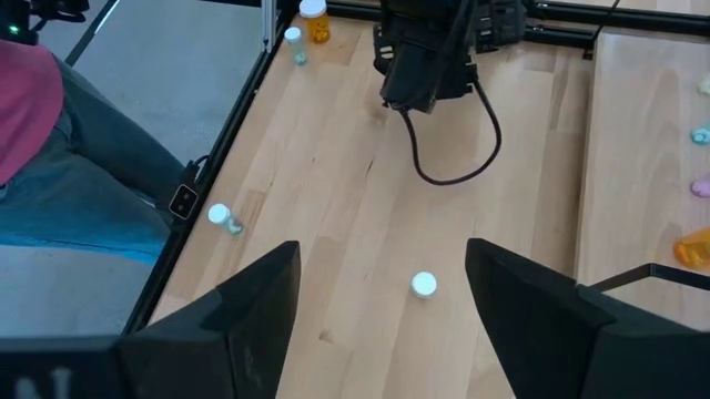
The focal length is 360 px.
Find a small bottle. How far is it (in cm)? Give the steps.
Pixel: (292, 34)
Edges: (291, 27), (299, 64)
Size in pixels = sqrt((299 - 291)^2 + (64 - 27)^2) = 38 px
Physical size: about 6.2 cm
Depth = focal length * physical size / size in pixels = 360 * 6.2 / 38 = 58.7 cm
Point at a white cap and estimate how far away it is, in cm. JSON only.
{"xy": [425, 280], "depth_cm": 40.6}
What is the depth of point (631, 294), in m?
0.39
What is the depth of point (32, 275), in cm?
146.1
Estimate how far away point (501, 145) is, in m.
0.53
